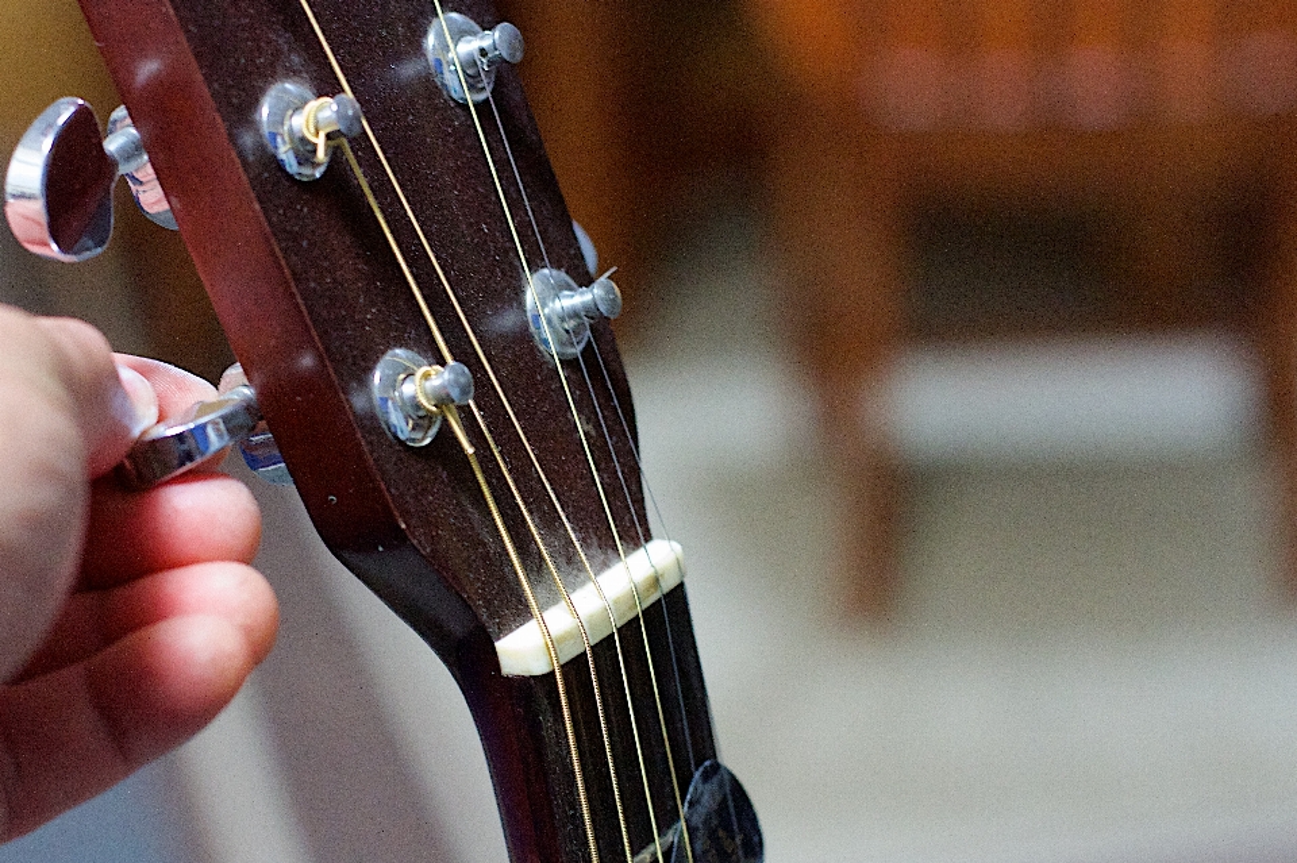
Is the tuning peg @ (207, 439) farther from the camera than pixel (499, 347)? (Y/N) N
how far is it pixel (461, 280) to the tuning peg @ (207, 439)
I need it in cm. The straight-line distance between pixel (461, 280) and the tuning peg @ (207, 439) is 8 cm.
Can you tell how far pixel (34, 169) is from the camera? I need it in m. Relative to the camera, pixel (34, 169) sits at a depth of 0.37 m.
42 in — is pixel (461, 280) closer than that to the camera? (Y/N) Y
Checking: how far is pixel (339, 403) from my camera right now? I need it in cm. The distance from the camera to pixel (339, 403) is 38 cm.
